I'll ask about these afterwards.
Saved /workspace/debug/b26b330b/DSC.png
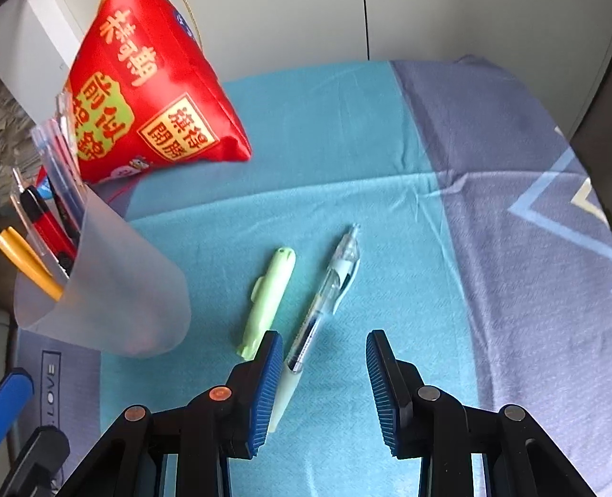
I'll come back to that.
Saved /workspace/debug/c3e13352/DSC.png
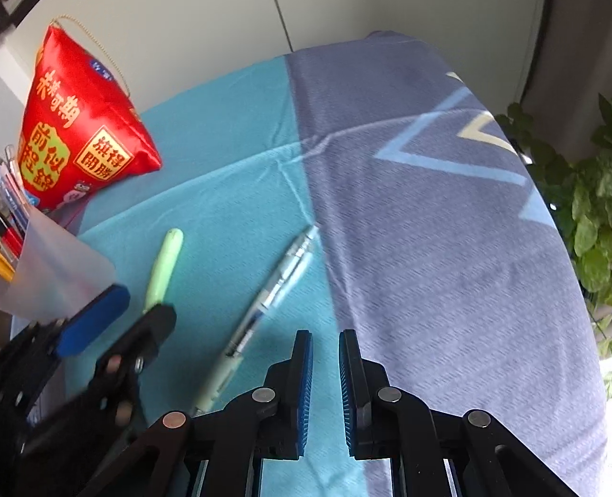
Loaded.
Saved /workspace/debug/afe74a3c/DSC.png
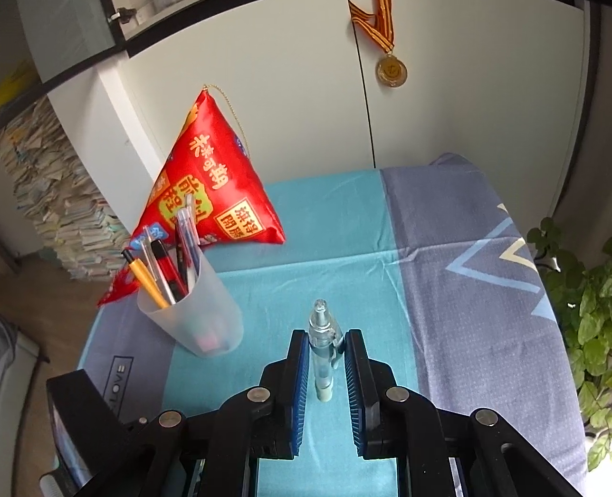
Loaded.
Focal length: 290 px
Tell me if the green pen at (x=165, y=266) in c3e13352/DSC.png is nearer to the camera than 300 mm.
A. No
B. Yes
B.
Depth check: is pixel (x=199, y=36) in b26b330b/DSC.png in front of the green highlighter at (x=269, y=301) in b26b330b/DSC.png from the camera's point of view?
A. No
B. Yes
A.
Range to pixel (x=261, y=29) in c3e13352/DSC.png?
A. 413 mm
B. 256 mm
A.
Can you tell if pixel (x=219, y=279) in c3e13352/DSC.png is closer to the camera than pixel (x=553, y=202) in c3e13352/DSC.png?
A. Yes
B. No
A.
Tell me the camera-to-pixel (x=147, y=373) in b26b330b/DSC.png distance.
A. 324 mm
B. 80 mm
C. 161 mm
C.
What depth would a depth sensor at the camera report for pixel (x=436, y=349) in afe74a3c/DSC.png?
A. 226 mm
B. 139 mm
A.
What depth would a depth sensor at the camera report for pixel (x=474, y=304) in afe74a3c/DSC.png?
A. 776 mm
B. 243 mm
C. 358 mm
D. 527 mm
B.
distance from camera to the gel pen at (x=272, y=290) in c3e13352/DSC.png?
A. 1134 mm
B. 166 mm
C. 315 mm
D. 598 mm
B.
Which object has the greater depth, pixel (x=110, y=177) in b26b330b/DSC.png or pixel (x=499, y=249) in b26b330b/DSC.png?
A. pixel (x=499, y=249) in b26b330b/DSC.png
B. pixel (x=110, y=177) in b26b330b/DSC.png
B.
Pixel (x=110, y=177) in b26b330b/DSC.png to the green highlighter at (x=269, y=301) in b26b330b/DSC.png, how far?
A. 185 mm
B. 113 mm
A.
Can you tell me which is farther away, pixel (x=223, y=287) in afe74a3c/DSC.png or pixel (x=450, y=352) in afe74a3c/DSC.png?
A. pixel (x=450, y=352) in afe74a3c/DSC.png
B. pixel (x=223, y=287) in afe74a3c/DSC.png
B.
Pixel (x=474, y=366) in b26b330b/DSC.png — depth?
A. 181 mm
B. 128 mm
B.
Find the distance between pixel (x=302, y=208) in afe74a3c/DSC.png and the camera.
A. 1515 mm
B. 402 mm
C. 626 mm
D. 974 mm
B.
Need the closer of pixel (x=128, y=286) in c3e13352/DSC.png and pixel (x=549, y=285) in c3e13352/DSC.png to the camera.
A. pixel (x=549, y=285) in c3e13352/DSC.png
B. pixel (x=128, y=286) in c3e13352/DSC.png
A.
